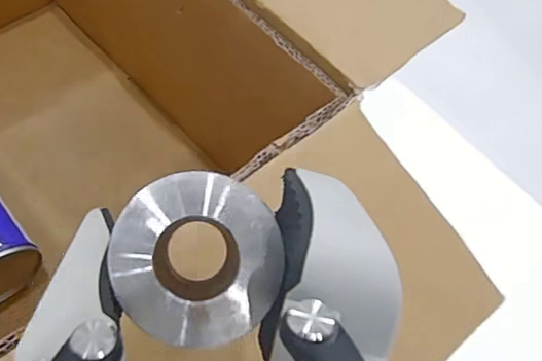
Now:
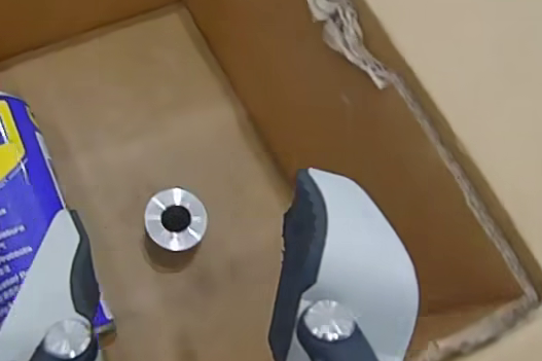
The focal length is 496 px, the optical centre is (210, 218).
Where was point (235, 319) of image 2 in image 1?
hidden
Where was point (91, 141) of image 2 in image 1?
out of view
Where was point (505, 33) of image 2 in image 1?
out of view
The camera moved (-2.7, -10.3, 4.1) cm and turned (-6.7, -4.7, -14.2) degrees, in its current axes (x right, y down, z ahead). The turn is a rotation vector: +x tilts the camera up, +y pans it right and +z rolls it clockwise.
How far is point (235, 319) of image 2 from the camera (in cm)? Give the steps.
Same point in image 1: hidden, so can't triangulate
Depth ≈ 32.9 cm
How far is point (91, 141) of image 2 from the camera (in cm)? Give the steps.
Same point in image 1: out of view, so can't triangulate
Depth ≈ 35.2 cm
